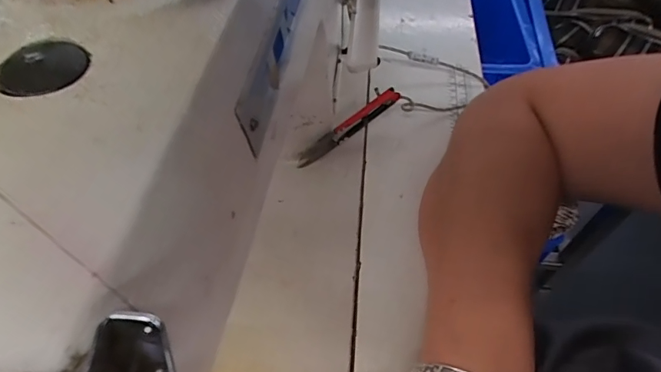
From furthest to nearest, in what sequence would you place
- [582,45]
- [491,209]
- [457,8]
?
1. [582,45]
2. [457,8]
3. [491,209]

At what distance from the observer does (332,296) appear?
313 mm

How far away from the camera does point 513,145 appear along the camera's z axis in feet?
0.96

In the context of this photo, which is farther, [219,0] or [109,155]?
[219,0]

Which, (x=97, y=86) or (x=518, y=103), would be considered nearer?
(x=97, y=86)

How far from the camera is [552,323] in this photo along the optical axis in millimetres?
464

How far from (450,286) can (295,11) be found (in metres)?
0.17

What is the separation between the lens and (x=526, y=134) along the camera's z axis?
0.30 metres

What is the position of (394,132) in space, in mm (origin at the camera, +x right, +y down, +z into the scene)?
(58, -48, 401)

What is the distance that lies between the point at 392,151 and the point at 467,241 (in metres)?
0.14

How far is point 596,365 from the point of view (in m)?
0.43

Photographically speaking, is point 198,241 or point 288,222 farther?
point 288,222

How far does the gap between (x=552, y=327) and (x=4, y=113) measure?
1.641 feet

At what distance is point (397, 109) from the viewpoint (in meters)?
0.41

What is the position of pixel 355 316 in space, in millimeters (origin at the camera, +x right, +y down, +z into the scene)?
(17, 89, 303)

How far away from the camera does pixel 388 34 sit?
70.0 centimetres

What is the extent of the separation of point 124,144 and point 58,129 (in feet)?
0.04

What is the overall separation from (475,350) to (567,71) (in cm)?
20.8

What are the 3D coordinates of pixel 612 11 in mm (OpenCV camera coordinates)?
(431, -265, 676)

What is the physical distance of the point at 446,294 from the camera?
9.77 inches

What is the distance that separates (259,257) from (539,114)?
0.22m

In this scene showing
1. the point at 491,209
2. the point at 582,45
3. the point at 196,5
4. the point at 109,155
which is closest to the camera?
the point at 109,155

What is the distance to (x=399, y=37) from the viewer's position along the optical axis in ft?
2.28
